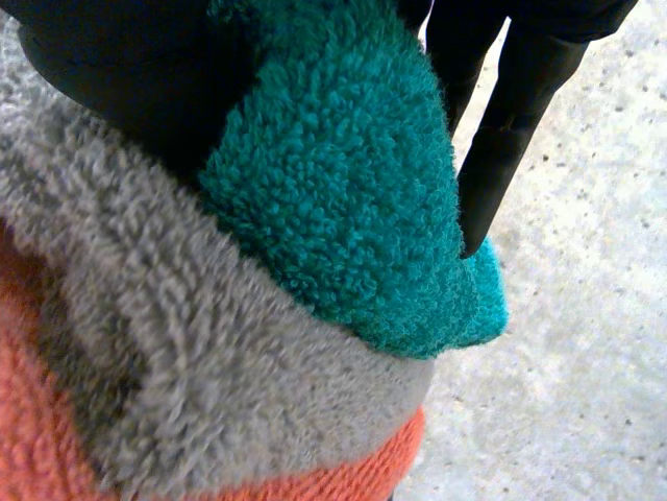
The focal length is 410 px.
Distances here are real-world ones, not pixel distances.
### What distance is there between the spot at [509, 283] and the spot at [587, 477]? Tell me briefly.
They're about 23.4 cm apart.

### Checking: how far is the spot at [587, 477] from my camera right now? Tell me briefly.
Around 46.3 cm.

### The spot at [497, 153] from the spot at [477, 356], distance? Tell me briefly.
Somewhere around 42.0 cm.

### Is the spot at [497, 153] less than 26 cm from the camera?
yes

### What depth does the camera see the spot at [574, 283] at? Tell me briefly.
It's 48.5 cm away.

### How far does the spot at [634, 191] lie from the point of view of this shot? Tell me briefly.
Roughly 49.0 cm from the viewpoint.

